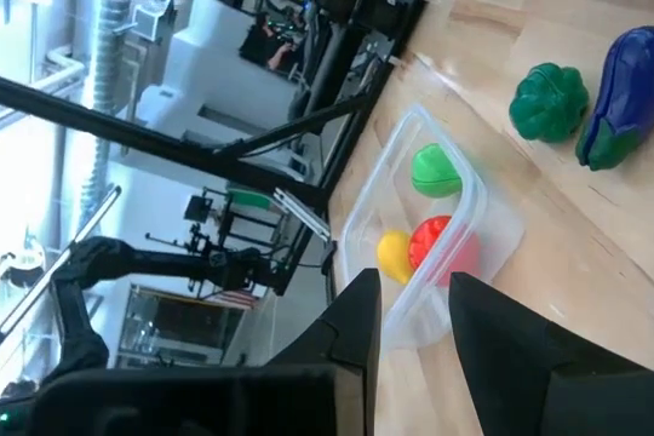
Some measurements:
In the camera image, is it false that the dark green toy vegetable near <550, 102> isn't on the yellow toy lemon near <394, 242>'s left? no
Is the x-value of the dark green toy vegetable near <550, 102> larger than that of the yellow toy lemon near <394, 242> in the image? yes
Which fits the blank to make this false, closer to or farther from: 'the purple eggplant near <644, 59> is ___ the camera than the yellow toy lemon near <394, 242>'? farther from
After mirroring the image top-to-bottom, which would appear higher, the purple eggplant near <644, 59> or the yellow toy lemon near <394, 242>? the yellow toy lemon
